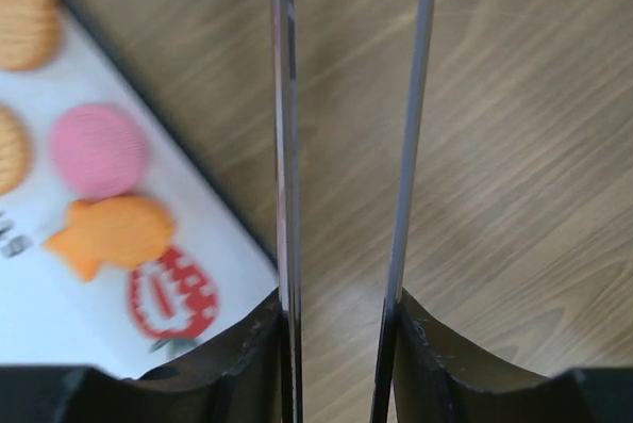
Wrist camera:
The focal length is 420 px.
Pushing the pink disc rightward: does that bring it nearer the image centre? yes
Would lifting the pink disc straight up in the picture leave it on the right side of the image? no
